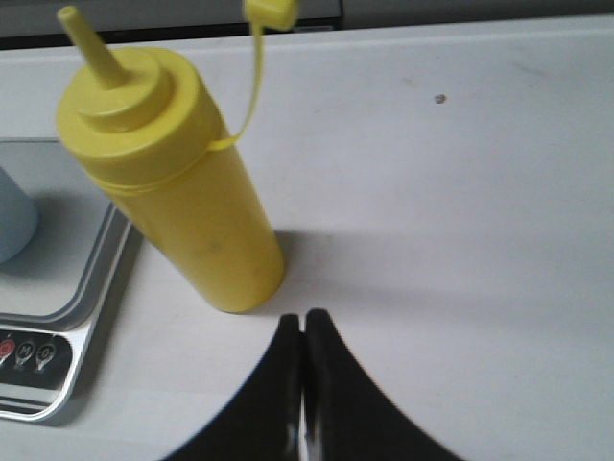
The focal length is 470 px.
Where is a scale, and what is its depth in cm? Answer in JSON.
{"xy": [54, 285], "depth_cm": 29.9}
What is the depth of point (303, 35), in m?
0.446
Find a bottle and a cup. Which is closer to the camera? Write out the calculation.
Bottle: pixel (139, 120), depth ≈ 17.3 cm
Cup: pixel (17, 210), depth ≈ 30.2 cm
Depths: 17.3 < 30.2
Answer: bottle
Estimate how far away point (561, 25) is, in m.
0.400
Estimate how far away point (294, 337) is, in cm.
9.8
